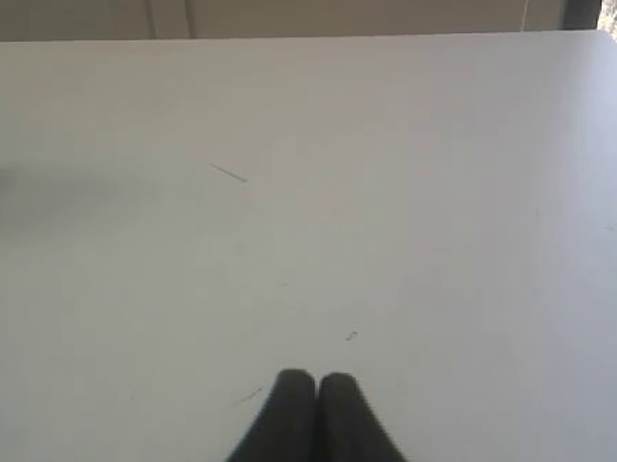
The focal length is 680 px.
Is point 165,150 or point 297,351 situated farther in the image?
point 165,150

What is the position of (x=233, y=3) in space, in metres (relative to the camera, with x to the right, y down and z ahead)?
(-0.077, -0.233, 0.707)

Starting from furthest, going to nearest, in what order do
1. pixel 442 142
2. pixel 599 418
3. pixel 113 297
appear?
pixel 442 142 → pixel 113 297 → pixel 599 418

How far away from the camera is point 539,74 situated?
55.3cm

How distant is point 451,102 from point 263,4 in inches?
10.91

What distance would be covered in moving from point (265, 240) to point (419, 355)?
12.0 centimetres

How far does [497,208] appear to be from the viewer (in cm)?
39.6

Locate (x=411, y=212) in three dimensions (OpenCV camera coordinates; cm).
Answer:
(6.0, -1.1, 39.8)

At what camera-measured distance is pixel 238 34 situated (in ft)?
2.372

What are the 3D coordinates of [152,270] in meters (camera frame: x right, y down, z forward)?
(-0.082, 0.021, 0.365)

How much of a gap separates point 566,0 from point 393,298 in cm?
53.4

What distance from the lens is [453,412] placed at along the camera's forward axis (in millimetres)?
274

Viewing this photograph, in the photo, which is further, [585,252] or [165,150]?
[165,150]

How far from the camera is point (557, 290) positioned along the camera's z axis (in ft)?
1.090

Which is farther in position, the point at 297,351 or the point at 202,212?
the point at 202,212

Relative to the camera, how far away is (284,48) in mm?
650

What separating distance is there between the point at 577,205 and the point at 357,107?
0.194 metres

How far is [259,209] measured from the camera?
1.349 ft

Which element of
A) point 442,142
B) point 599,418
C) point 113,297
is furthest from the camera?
point 442,142

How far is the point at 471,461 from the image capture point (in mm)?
255

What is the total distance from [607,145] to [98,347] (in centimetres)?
33.9

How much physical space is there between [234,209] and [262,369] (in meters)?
0.137

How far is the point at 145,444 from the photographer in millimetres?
269
